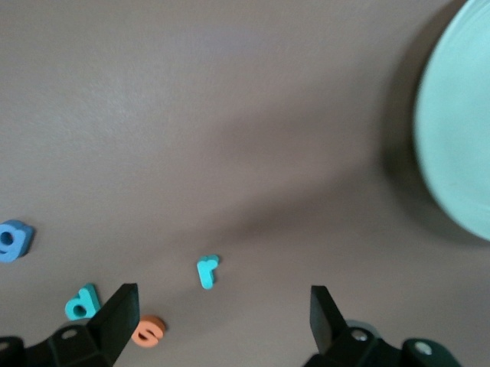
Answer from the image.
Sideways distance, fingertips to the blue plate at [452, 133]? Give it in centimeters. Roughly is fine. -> 16 centimeters right
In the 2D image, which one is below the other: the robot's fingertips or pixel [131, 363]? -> Pixel [131, 363]
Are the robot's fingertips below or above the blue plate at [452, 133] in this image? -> Below
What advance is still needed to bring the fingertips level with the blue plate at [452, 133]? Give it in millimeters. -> Around 54 millimeters
